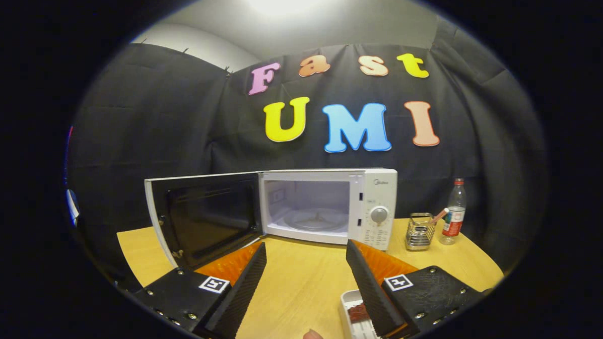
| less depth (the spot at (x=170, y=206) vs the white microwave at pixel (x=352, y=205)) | the spot at (x=170, y=206) |
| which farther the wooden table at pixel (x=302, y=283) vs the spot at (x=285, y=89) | the spot at (x=285, y=89) |
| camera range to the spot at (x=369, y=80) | 0.788 metres |
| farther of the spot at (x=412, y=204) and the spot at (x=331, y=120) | the spot at (x=331, y=120) |
